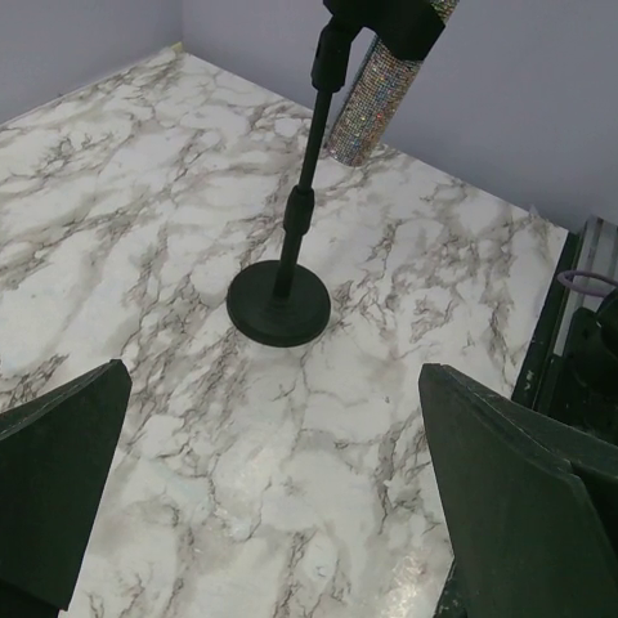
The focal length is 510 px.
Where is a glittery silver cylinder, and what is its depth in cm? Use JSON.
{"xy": [385, 77], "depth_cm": 34.3}
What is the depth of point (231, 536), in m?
0.387
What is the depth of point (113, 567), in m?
0.361
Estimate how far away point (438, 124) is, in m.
0.760
